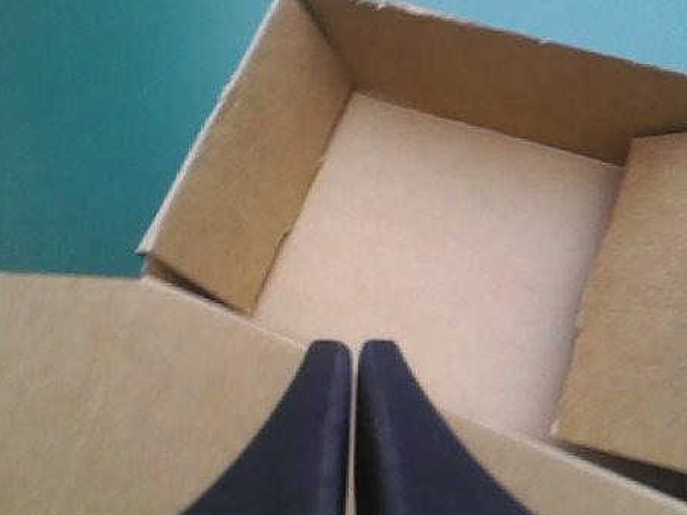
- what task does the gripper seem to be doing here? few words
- Possibly handling a cardboard box flap
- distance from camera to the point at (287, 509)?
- The point at (287, 509) has a depth from the camera of 7.5 cm.
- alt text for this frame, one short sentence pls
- Wrist-camera view of dark gripper fingers over an open, empty cardboard box on a teal surface.
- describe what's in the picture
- Two dark gripper fingers point in from the bottom edge over an open brown cardboard box with nothing inside, flaps visible at left and right, on a teal-green surface.
